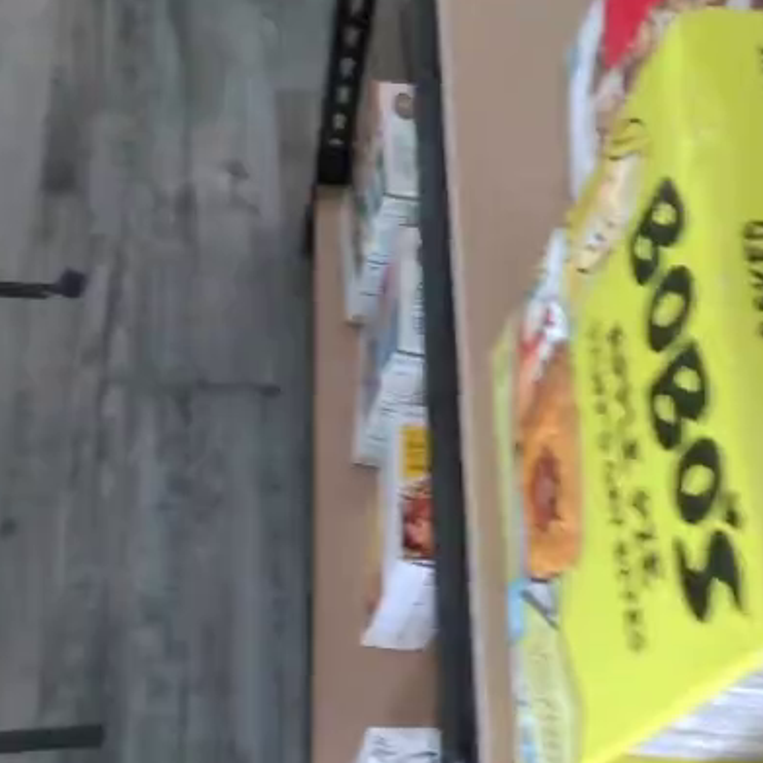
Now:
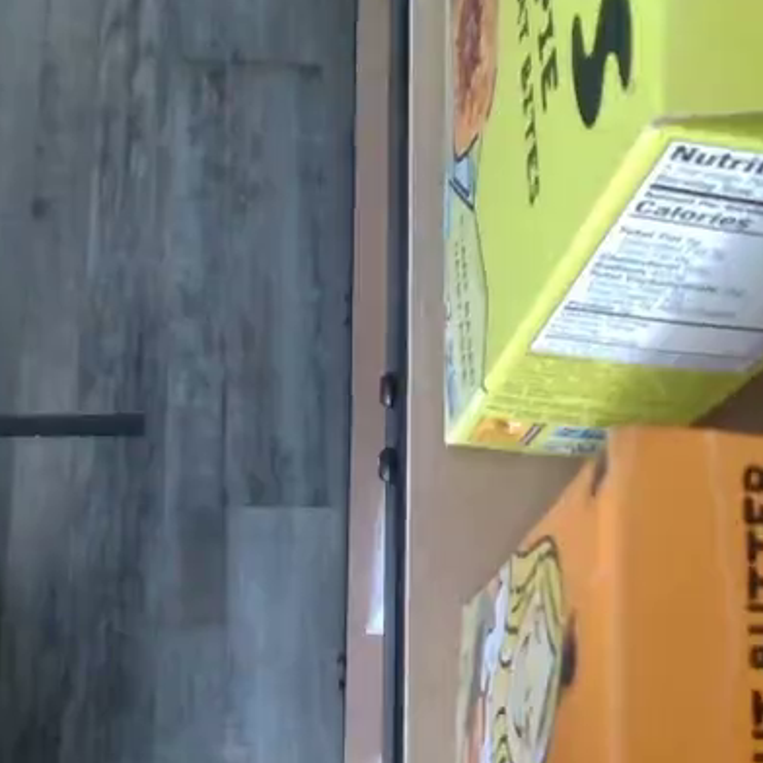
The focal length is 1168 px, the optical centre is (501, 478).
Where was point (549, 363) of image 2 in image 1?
[640, 760]
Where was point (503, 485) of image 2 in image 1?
out of view
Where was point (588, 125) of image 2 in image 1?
[700, 621]
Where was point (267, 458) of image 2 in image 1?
[226, 762]
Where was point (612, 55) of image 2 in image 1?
[718, 580]
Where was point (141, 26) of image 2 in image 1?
[111, 356]
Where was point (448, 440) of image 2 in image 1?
out of view
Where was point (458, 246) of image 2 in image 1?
[536, 650]
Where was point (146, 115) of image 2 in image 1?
[114, 436]
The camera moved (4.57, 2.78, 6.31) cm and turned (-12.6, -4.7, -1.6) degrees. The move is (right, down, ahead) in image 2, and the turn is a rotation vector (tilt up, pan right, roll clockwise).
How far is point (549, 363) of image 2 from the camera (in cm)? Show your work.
Match in image 1: (640, 760)
Lens distortion: small
Without the rotation = (640, 760) rotated by (12.6, 4.7, 1.6) degrees = (729, 505)
Parallax in x = 729 - 549 = 180 px
Pixels from centre = 729 - 501 = 228 px
Depth = (focal length × move right - pixels from centre × move ahead) / parallax = (1168 × 4.57 - 228 × 6.31) / 180 = (5337.76 - 1438.68) / 180 = 3899.08 / 180 = 21.7 cm
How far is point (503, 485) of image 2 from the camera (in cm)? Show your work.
Match in image 1: out of view, so can't triangulate
Estimated depth ≈ 28.1 cm
